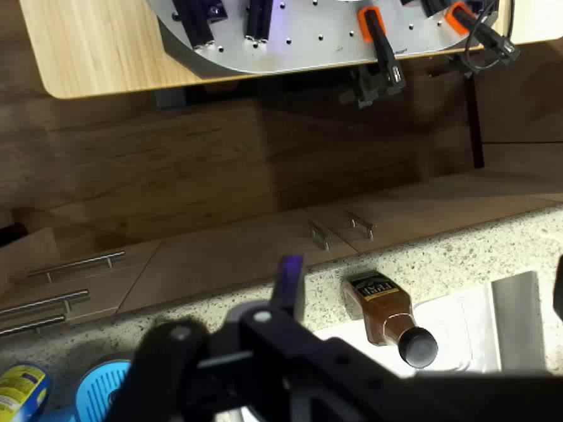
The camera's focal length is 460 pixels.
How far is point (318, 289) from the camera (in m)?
0.67
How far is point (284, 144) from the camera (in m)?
1.49
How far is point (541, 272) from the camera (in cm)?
77.0
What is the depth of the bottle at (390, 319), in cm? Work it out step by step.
Physical span ≈ 6.6 cm
Edge pixels: (366, 334), (411, 308)
Span in the image = √((411 − 366)² + (334 − 308)²) = 52 px
Distance = focal length × physical span / span in the image = 460 × 6.6 / 52 = 58.4 cm
